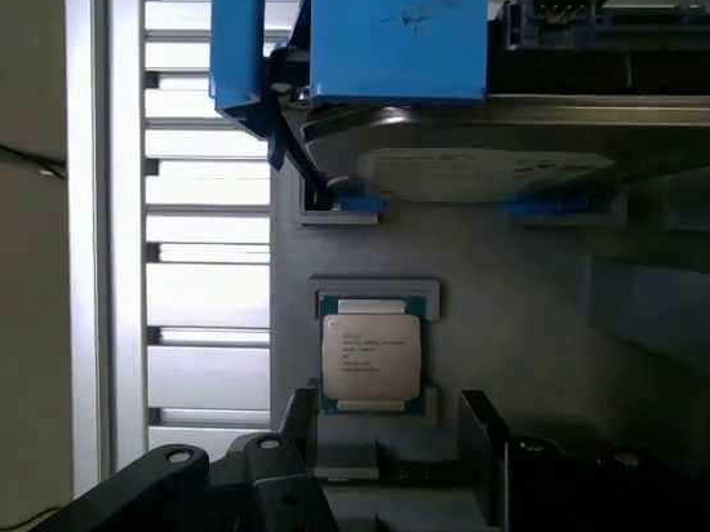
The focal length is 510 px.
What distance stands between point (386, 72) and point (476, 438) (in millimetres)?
96

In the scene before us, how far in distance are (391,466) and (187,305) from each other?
0.119m

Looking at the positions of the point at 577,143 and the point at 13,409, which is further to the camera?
the point at 13,409

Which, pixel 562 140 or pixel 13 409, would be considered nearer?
pixel 562 140

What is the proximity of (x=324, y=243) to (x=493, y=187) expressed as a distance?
83 millimetres

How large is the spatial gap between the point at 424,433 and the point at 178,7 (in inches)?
8.79

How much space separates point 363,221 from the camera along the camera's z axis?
18.9 centimetres

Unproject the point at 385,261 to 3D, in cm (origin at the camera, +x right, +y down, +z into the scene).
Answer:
(1.3, -0.2, 22.5)

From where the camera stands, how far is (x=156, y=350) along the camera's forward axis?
237 millimetres

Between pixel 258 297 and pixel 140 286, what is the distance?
0.056m

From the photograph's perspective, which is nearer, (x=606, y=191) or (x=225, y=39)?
(x=225, y=39)

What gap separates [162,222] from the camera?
0.233m

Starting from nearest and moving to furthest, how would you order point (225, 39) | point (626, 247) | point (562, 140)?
point (225, 39)
point (562, 140)
point (626, 247)

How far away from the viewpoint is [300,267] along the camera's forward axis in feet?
0.742

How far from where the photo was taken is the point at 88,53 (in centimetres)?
22.5

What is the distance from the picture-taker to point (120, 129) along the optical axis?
231mm

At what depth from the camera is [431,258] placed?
0.225 metres

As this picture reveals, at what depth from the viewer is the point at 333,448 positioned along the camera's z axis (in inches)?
8.96

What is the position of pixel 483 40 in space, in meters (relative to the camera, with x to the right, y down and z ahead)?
(0.018, -0.032, 0.071)

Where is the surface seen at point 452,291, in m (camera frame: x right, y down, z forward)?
(0.043, 0.011, 0.226)

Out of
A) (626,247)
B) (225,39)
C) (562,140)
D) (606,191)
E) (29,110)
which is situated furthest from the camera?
(29,110)

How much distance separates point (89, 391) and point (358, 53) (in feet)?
0.738

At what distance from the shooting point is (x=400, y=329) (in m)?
0.214
